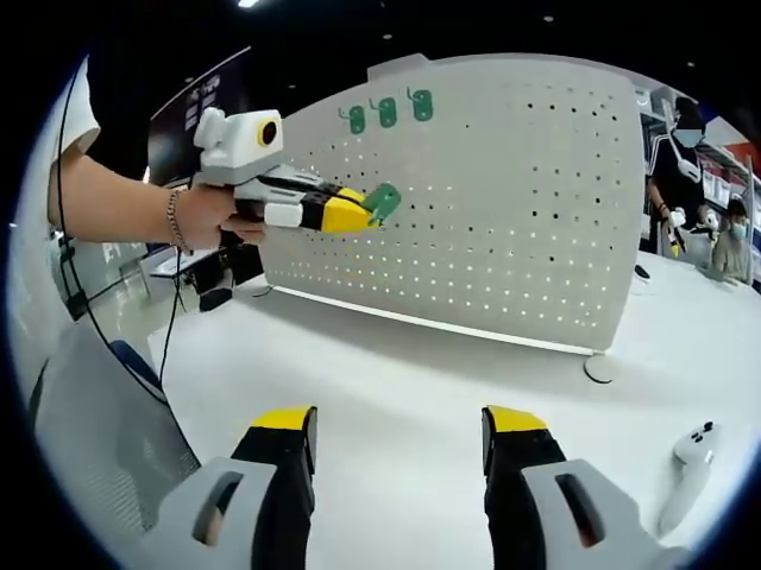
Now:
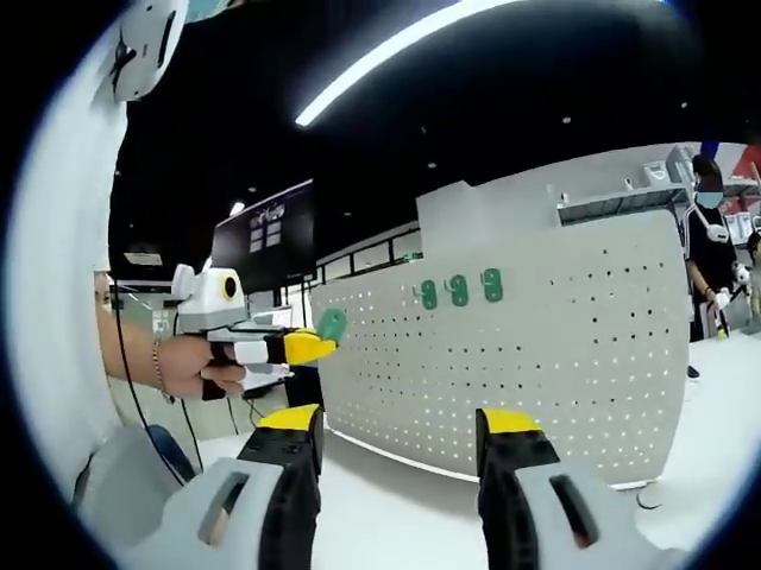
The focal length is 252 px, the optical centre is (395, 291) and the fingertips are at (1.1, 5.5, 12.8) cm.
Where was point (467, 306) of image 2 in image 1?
[395, 127]
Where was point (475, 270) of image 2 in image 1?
[404, 92]
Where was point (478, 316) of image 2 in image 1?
[406, 135]
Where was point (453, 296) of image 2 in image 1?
[381, 116]
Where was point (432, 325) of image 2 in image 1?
[360, 149]
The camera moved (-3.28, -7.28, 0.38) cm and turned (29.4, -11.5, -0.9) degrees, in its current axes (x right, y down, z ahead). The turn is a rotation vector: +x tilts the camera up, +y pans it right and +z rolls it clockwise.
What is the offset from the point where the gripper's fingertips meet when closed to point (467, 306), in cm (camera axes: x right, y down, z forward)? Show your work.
Match in image 1: (395, 127)
Lens distortion: too large to triangulate
Depth ≈ 34.1 cm
Right of the camera ≈ 10.1 cm
Down from the camera ≈ 2.1 cm
Offset = (right, down, depth) - fingertips = (10.1, 2.1, 34.1) - (1.1, 5.5, 12.8) = (9.0, -3.4, 21.3) cm
Between the fingers? no
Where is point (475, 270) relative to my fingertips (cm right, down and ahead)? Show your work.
Match in image 1: (404, 92)
Lens distortion: too large to triangulate
Depth ≈ 33.3 cm
Right of the camera ≈ 11.0 cm
Down from the camera ≈ -3.0 cm
Offset = (right, down, depth) - fingertips = (11.0, -3.0, 33.3) - (1.1, 5.5, 12.8) = (9.9, -8.5, 20.5) cm
Between the fingers? no
